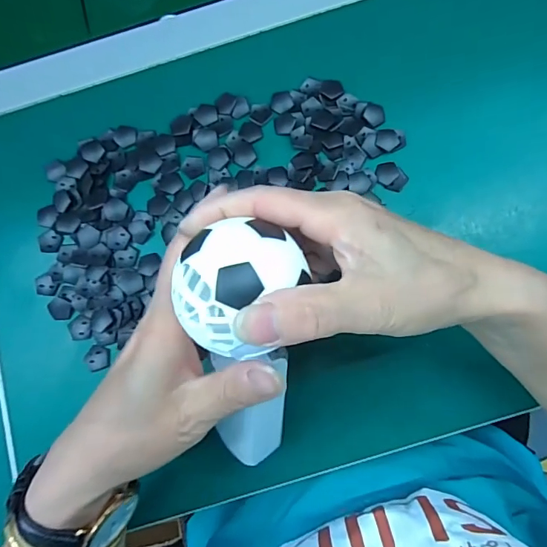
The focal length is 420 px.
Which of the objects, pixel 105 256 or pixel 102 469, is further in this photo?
pixel 105 256

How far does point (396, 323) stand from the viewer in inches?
6.75

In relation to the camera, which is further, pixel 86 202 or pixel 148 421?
pixel 86 202

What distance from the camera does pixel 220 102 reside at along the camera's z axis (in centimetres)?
34.0

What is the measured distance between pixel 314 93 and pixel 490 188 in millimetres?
159

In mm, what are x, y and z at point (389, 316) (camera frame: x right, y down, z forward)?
(47, 17, 169)

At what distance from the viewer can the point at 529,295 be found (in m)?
0.183

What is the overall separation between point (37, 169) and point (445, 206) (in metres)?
0.331

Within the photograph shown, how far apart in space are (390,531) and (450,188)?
23.4cm

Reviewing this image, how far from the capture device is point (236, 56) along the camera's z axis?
13.44 inches

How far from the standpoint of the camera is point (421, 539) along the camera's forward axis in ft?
0.753

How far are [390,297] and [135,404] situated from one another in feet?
0.415

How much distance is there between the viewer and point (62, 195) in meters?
0.348

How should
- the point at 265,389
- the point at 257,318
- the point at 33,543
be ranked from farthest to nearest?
1. the point at 33,543
2. the point at 265,389
3. the point at 257,318

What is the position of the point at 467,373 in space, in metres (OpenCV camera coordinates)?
(0.145, 0.073, 0.312)

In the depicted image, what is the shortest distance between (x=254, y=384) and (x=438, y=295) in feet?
0.290

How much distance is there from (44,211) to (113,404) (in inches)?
8.47

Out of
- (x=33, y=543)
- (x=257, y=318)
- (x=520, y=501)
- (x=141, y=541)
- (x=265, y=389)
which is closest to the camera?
(x=257, y=318)

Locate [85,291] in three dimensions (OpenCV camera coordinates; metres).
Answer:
(-0.145, 0.012, 0.338)

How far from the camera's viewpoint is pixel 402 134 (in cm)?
32.1

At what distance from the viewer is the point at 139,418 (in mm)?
204

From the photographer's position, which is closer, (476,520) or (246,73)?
(476,520)

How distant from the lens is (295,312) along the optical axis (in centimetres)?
16.1
